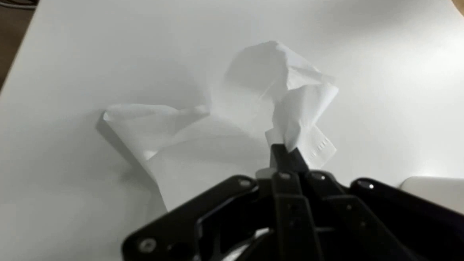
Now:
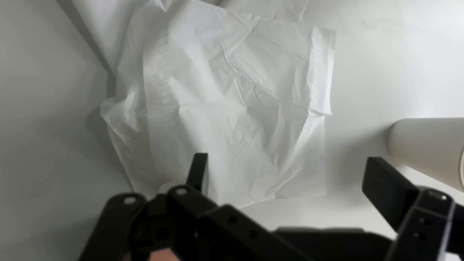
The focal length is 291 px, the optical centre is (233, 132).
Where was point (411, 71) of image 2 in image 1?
[407, 138]
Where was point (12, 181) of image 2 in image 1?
out of view
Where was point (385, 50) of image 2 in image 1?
[382, 126]
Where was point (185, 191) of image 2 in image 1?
on the gripper
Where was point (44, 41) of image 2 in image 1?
[109, 181]
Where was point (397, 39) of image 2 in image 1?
[390, 114]
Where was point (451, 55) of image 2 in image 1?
[438, 116]
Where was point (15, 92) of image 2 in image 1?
[90, 227]
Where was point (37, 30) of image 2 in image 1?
[102, 174]
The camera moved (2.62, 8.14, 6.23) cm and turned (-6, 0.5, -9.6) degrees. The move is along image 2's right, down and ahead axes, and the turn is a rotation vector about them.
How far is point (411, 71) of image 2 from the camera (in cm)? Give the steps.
In image 1: (407, 138)
Lens distortion: small
Without the rotation = (407, 138) rotated by (6, -0.5, 9.6) degrees = (402, 136)
Shift in y = 136 - 71 = 65 px
Pixels from centre = 136 - 132 = 4 px
Depth = (focal length * move down - pixels from centre * move ahead) / shift = (291 * 8.14 - 4 * 6.23) / 65 = (2368.74 - 24.92) / 65 = 2343.82 / 65 = 36.1 cm
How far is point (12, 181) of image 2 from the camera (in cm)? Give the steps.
In image 1: out of view, so can't triangulate
Depth: about 28.1 cm
